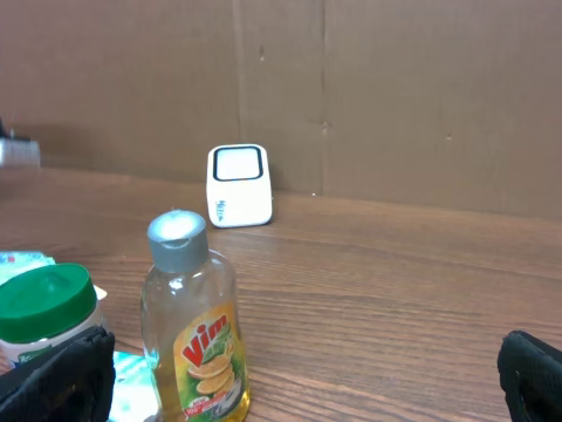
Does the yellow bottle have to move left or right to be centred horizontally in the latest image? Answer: right
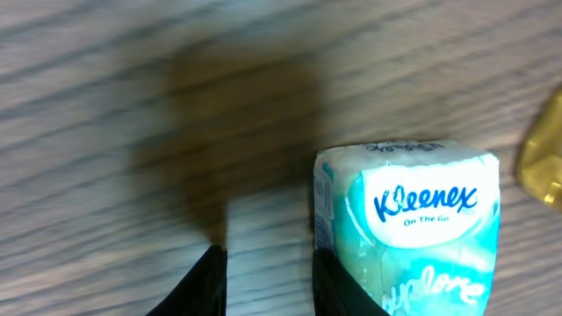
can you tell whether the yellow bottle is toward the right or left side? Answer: right
